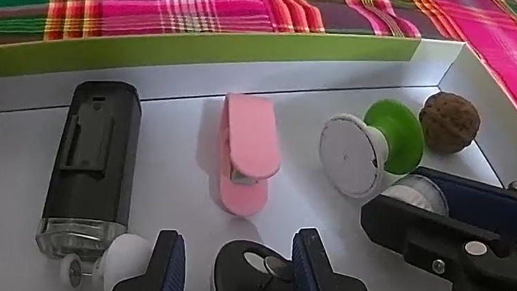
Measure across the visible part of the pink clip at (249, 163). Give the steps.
Physical size ≈ 4.5 cm
Endpoints: (249, 95), (250, 215)
Size in the image = sqrt((250 - 249)^2 + (215 - 95)^2) = 120 px
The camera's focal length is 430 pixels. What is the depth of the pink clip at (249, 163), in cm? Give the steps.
Depth = focal length * physical size / size in the image = 430 * 4.5 / 120 = 16.1 cm
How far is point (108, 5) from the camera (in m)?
0.23
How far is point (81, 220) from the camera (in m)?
0.12
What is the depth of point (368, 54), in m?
0.20
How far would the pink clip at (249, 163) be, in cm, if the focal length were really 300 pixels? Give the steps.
Depth = focal length * physical size / size in the image = 300 * 4.5 / 120 = 11.2 cm
